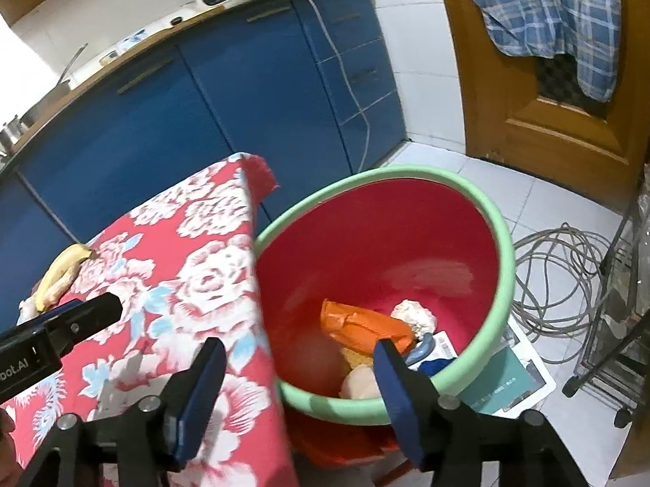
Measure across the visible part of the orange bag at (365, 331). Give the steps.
Physical span ≈ 5.8 cm
Opposite edges: (359, 352), (372, 311)
Span in the image = √((372 - 359)² + (352 - 311)²) = 43 px
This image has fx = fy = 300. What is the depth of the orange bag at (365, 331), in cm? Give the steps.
Depth = focal length · physical span / span in the image = 300 · 5.8 / 43 = 40.5 cm
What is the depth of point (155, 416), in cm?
6.8
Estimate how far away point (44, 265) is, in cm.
54.3
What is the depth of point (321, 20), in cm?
72.1
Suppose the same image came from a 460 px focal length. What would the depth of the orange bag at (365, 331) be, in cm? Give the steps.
Depth = focal length · physical span / span in the image = 460 · 5.8 / 43 = 62.0 cm
